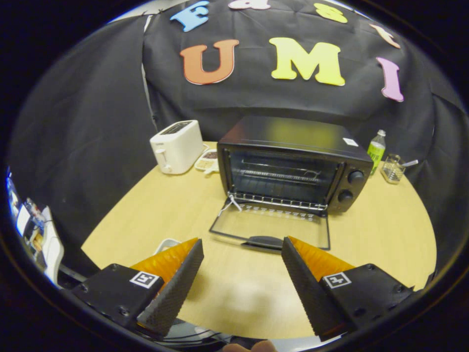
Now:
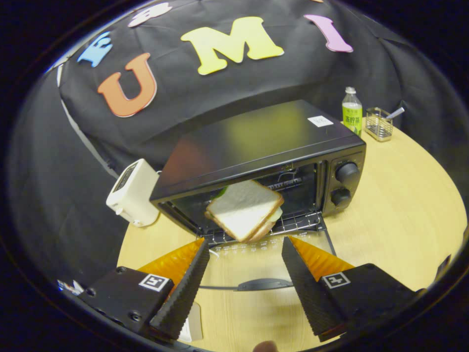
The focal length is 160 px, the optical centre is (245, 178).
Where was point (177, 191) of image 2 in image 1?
[247, 146]
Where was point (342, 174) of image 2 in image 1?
[352, 176]
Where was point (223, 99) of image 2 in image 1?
[282, 103]
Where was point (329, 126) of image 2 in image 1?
[355, 147]
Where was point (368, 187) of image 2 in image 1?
[364, 205]
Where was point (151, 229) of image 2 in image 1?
[175, 179]
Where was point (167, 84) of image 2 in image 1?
[241, 73]
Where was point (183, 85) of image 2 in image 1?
[255, 79]
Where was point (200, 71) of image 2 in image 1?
[273, 74]
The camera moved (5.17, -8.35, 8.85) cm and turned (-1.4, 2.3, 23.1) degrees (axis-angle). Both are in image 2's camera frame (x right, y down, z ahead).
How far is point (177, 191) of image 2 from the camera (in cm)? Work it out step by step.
Match in image 1: (247, 146)
Lens distortion: too large to triangulate
Estimated depth ≈ 18.8 cm
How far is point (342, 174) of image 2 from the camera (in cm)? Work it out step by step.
Match in image 1: (352, 176)
Lens distortion: too large to triangulate
Estimated depth ≈ 17.8 cm
